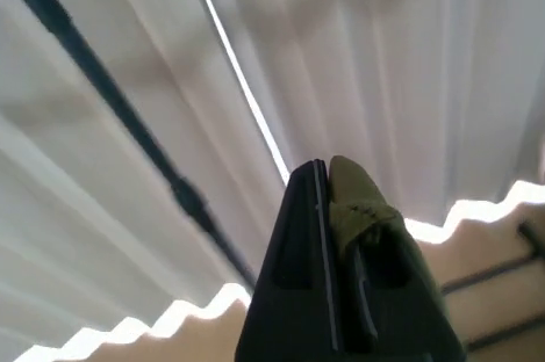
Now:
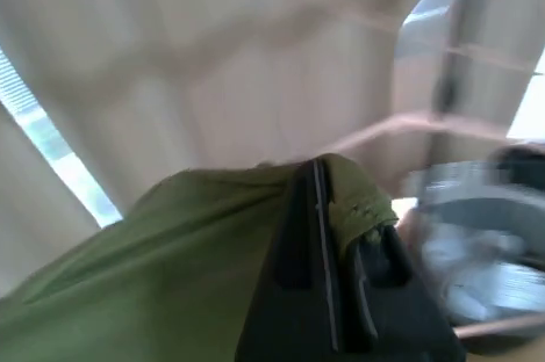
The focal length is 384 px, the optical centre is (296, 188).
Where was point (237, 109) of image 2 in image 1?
[423, 44]
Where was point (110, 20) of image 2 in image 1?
out of view
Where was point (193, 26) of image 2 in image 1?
out of view
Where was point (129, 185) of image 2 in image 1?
[303, 119]
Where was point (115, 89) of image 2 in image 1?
[311, 17]
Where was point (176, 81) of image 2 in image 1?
[366, 11]
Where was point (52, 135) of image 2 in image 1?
[251, 62]
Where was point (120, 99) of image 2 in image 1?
[313, 27]
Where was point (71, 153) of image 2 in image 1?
[262, 82]
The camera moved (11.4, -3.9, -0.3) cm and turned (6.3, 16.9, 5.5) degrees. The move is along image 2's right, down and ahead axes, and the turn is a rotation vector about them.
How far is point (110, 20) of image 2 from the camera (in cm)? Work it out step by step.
Same point in image 1: out of view, so can't triangulate
Depth ≈ 54.5 cm
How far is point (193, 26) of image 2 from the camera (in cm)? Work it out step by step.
Same point in image 1: out of view, so can't triangulate
Depth ≈ 63.9 cm
